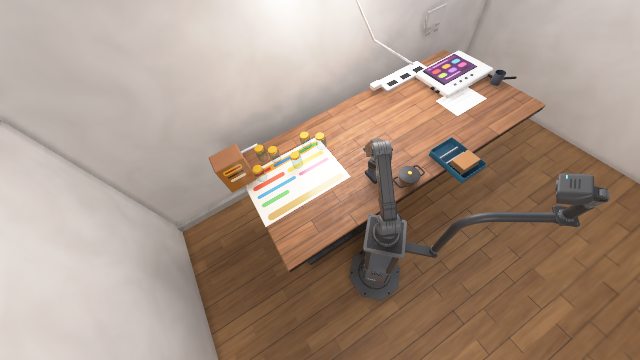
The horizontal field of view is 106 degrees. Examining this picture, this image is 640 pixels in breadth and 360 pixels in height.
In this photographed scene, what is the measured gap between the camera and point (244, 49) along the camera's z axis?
4.993ft

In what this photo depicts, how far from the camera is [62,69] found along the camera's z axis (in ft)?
3.80

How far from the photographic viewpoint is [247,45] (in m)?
1.51

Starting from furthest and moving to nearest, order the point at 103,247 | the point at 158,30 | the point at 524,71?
the point at 524,71
the point at 103,247
the point at 158,30

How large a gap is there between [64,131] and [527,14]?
3.52 m

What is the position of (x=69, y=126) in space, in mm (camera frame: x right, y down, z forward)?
(-1364, -291, 1330)

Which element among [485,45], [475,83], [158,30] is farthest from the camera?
[485,45]

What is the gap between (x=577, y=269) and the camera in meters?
1.79

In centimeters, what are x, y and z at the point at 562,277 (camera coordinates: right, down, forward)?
(176.3, 70.9, 177.6)

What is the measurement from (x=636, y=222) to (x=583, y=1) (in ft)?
5.71

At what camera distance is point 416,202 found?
7.298ft

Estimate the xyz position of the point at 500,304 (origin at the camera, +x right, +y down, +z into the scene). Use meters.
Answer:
(1.283, 0.885, 1.736)

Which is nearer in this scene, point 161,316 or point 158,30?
point 158,30

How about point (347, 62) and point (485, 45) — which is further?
point (485, 45)

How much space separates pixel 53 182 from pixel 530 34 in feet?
11.96

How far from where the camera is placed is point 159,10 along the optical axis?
1.19 meters

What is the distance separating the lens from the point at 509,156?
7.729ft

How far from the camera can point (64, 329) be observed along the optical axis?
0.94 meters

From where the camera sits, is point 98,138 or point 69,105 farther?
point 98,138

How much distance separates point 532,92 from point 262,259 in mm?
3043

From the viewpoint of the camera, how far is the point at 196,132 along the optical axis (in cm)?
174.7

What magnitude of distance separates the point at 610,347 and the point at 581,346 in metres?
0.16

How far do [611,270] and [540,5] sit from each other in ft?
7.03
